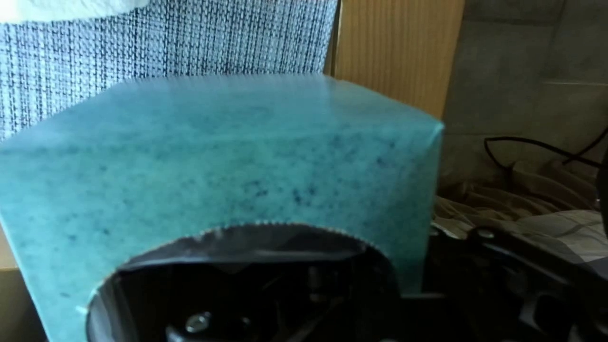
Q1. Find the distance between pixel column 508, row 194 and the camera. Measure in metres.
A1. 1.056

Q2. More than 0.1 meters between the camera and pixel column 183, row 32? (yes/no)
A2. Yes

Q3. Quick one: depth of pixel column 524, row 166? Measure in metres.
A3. 1.128

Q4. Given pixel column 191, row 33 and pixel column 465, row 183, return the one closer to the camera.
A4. pixel column 191, row 33

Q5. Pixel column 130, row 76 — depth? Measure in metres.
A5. 0.191

